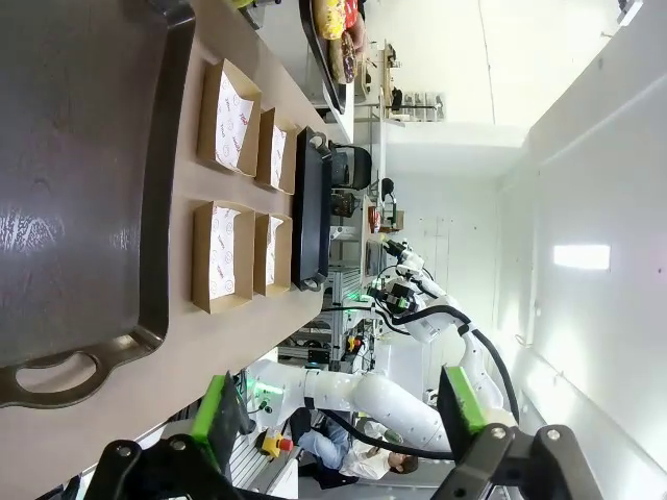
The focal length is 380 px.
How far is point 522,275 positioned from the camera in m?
3.919

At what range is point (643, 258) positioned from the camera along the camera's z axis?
5.981 ft

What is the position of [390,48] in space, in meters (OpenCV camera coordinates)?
(0.745, -2.674, 4.349)

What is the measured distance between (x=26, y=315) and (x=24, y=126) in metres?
0.140

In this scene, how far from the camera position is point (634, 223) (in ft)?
6.414

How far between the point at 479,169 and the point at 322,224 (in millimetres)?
4062

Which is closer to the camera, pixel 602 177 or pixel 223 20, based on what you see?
pixel 223 20

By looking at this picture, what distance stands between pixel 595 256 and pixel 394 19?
12.436 feet

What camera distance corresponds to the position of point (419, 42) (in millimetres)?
4234

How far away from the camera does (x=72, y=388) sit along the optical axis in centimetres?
23.1

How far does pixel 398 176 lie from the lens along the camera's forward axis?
4853 mm

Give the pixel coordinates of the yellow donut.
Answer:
[331, 16]

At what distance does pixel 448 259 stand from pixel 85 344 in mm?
4806

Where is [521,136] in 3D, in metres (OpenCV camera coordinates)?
(2.275, -1.422, 4.007)

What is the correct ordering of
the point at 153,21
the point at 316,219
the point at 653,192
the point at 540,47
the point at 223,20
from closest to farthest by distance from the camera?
the point at 153,21 < the point at 223,20 < the point at 316,219 < the point at 653,192 < the point at 540,47

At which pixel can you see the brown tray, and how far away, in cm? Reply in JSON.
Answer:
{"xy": [72, 156], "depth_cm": 25.2}

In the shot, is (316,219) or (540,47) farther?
(540,47)

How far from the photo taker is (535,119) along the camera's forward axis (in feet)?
12.812

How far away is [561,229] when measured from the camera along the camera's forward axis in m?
3.074
